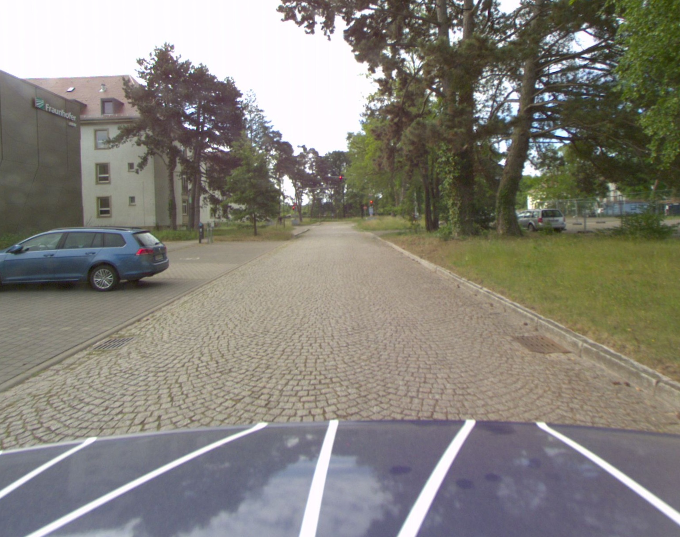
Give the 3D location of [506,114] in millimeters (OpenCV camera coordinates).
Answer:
(8782, -8143, 20571)

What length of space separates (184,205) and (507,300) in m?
46.6

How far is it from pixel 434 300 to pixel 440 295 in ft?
1.98

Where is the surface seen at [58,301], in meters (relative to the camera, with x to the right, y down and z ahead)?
(-6.25, 0.70, 9.07)

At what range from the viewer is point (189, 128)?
116 ft

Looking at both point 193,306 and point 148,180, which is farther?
point 148,180

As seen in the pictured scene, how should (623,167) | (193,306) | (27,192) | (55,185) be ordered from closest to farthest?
1. (193,306)
2. (623,167)
3. (27,192)
4. (55,185)

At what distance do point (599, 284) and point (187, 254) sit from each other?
17.1 metres

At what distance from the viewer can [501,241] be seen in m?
15.7

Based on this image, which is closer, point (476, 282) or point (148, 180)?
point (476, 282)

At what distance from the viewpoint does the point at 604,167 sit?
1771 centimetres

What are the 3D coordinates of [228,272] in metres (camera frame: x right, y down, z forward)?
(-3.67, 0.10, 13.40)

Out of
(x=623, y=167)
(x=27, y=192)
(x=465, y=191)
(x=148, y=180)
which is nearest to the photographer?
(x=465, y=191)

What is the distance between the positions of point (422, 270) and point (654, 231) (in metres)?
9.40

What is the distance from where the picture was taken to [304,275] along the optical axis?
451 inches

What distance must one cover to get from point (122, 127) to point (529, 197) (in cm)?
5228

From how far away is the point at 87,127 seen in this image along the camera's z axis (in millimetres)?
39556

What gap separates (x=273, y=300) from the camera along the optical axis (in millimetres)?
8351

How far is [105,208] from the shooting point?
40540 mm

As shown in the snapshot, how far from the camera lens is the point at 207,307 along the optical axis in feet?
26.1

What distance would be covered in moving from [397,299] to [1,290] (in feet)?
29.2

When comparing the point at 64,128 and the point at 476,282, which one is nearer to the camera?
the point at 476,282

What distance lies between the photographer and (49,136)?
24.9m
